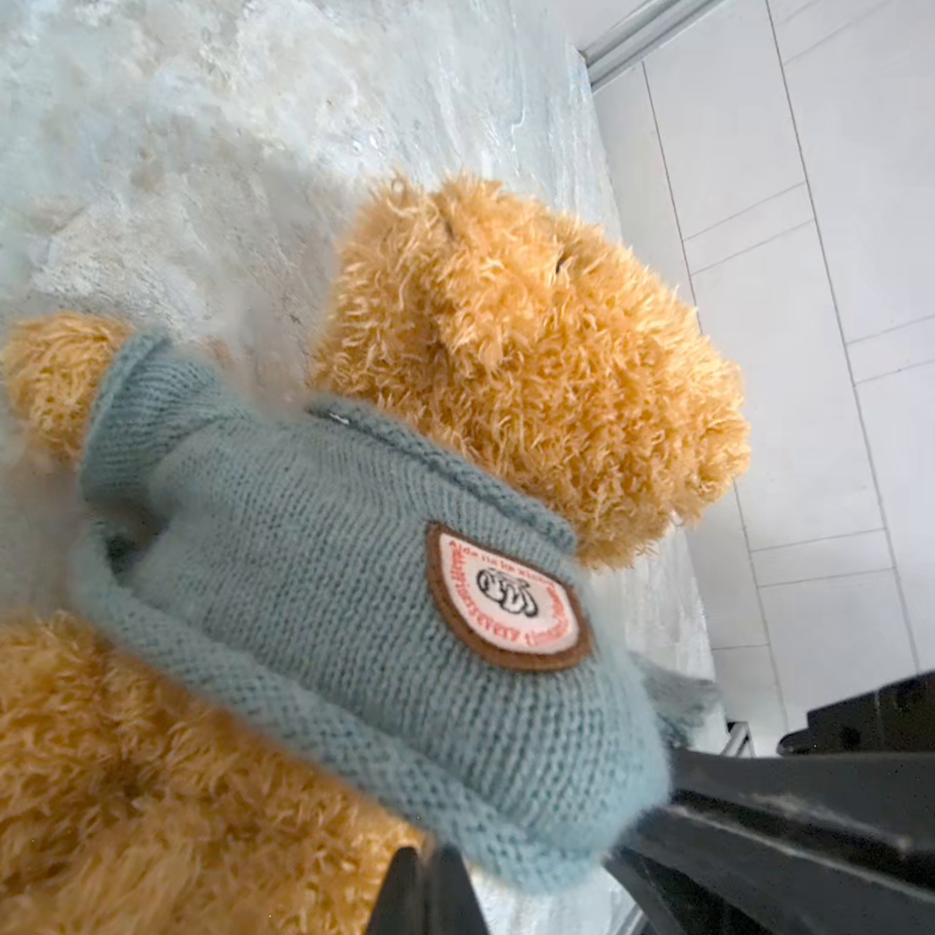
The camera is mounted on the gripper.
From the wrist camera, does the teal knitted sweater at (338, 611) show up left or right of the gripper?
left

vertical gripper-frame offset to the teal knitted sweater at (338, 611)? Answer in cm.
up 3.2

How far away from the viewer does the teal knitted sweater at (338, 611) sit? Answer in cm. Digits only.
10.0

